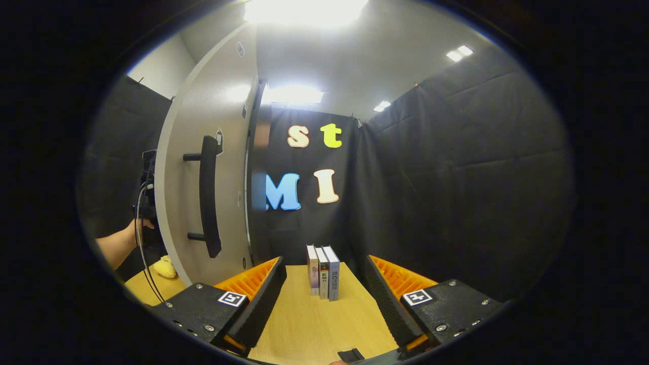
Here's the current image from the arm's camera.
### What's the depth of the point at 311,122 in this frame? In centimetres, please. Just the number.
140.6

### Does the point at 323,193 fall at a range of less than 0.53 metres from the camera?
No

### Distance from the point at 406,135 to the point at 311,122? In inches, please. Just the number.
35.2

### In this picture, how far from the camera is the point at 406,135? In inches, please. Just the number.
33.3

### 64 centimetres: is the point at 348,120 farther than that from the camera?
Yes

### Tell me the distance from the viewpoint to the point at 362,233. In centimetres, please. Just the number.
111.4

